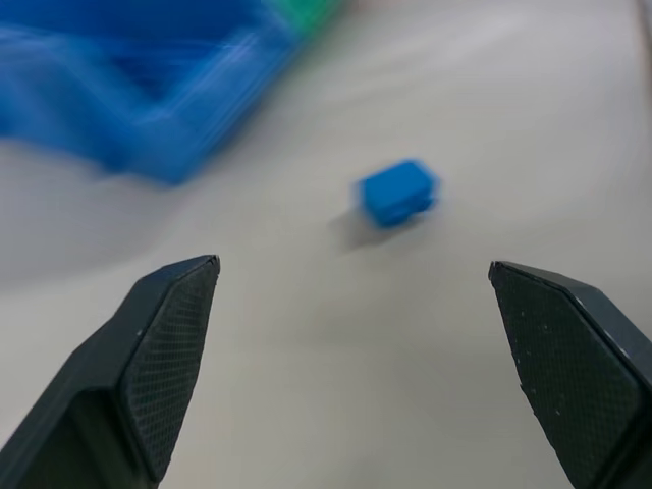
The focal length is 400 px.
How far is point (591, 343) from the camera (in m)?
0.065
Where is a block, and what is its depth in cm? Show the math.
Location: (397, 191)
Endpoints: (364, 209), (436, 176)
Apparent size = √((436 − 364)² + (209 − 176)²) = 79 px
Actual size ≈ 3.6 cm
Depth = focal length × actual size ÷ apparent size = 400 × 3.6 ÷ 79 = 18.2 cm
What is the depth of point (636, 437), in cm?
5.7
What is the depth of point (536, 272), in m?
0.085
